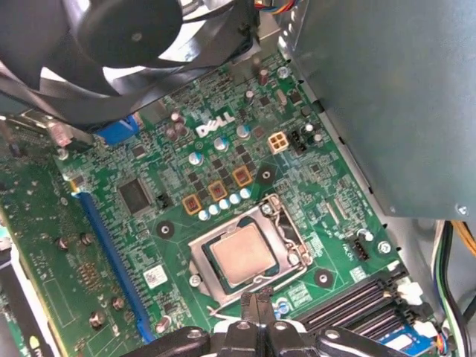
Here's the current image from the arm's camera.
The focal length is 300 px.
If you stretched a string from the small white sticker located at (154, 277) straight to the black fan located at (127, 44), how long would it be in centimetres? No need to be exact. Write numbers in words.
Fourteen centimetres.

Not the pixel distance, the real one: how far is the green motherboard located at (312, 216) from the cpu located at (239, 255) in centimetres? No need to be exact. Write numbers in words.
Five centimetres.

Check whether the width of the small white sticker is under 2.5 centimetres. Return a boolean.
True

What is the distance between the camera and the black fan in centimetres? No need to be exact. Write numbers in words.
Ten centimetres.

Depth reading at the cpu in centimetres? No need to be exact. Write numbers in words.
Eighteen centimetres.

